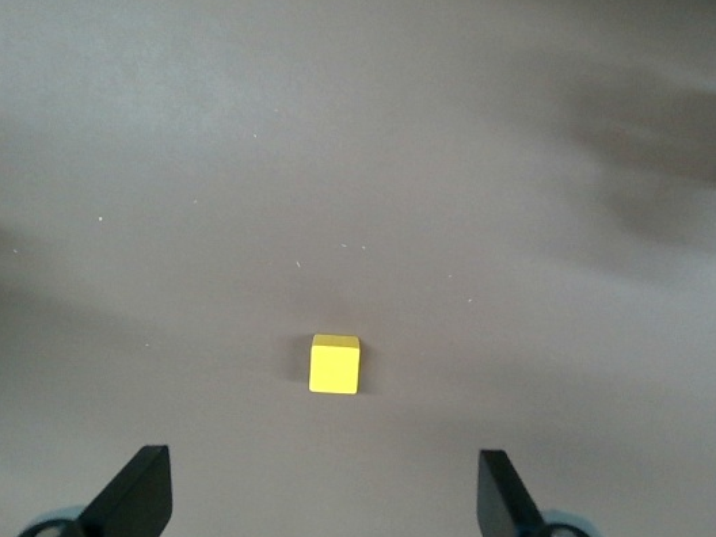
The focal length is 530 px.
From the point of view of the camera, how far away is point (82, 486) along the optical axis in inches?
24.09

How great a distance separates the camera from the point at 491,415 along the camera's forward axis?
0.594m

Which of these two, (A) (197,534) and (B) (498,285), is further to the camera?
(A) (197,534)

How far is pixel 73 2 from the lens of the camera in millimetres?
534

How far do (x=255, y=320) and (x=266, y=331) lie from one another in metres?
0.017

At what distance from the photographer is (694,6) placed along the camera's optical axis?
0.527 m

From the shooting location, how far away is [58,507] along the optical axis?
616mm

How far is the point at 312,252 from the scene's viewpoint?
0.569m

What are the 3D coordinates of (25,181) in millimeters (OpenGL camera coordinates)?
(-356, 94, -561)

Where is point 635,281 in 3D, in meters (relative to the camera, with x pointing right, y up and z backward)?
(0.305, -0.014, -0.569)

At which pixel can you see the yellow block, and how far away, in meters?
(334, 364), 0.541 meters

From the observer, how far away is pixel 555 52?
53.5 centimetres

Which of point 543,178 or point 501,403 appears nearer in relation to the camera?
point 543,178

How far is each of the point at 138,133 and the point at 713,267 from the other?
637mm

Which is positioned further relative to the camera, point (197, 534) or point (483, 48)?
point (197, 534)

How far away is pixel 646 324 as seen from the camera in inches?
22.68

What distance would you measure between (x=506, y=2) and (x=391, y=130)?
0.173 metres

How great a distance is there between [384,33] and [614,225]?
0.318m
